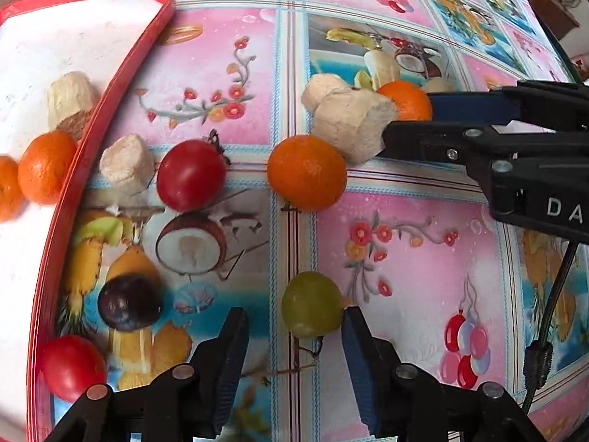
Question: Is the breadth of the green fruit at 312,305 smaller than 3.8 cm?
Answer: Yes.

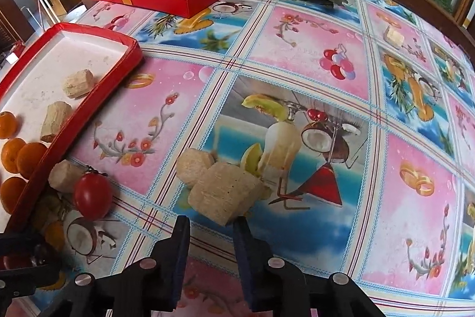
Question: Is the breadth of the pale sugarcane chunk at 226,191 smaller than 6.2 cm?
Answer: Yes.

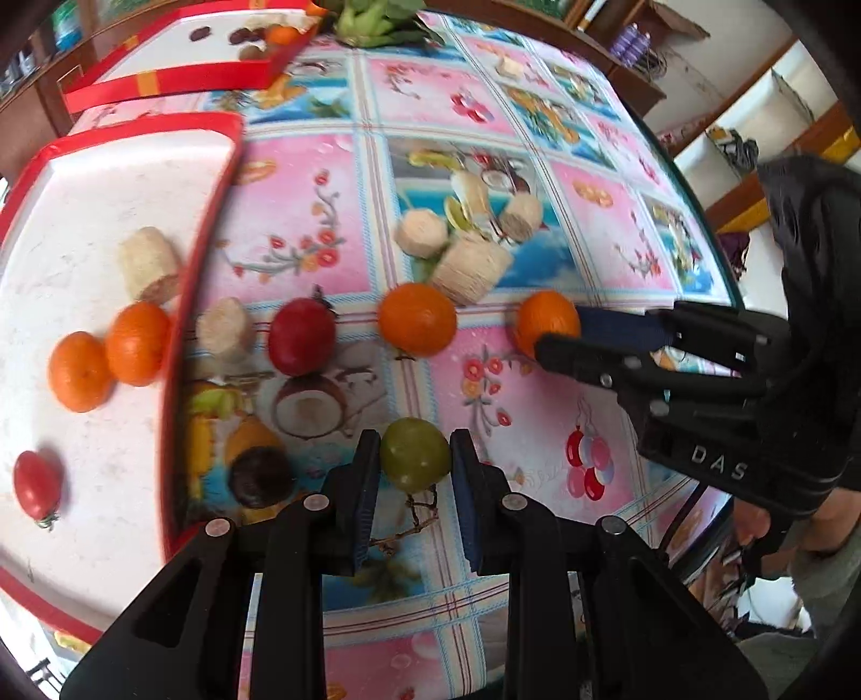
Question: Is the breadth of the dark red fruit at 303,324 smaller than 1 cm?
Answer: No.

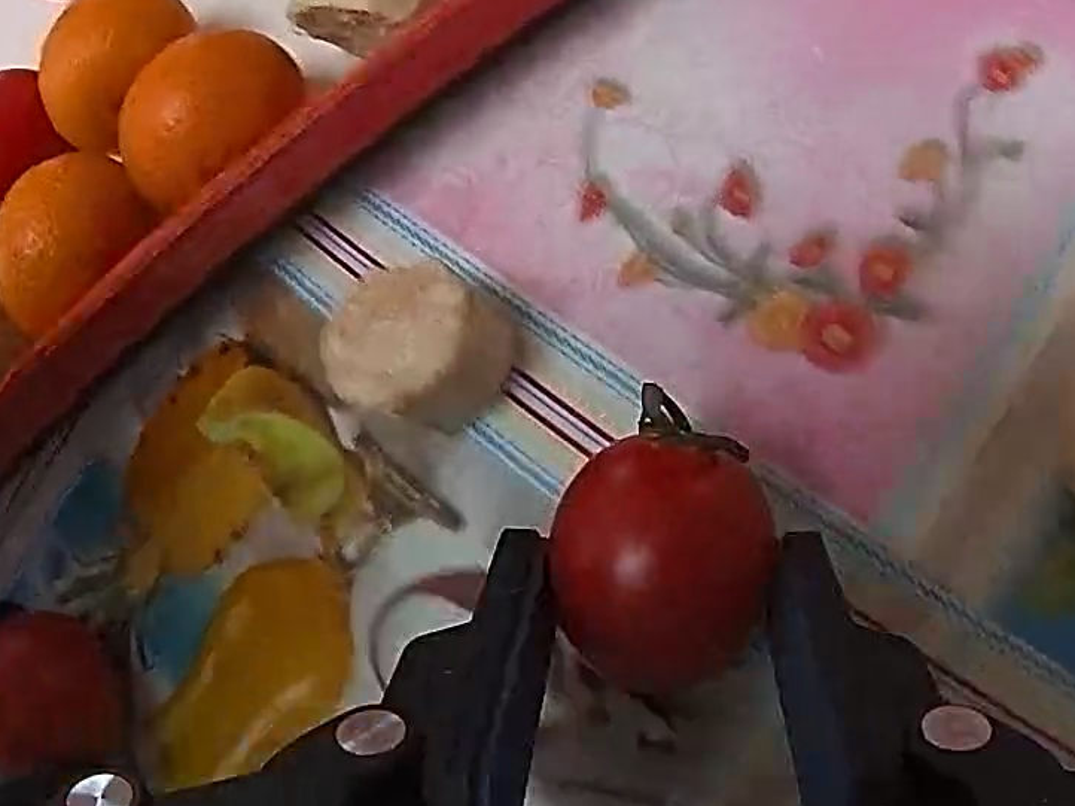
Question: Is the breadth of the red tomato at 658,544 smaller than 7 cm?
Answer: Yes.

